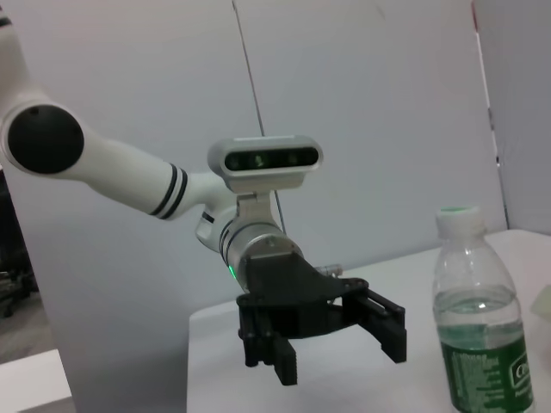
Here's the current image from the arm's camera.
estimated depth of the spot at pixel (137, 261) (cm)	85.6
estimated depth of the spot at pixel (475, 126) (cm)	92.9
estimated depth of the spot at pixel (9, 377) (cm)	121.4
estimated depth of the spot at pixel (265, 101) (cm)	85.1
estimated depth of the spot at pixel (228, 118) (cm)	84.4
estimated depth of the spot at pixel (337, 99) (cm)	87.2
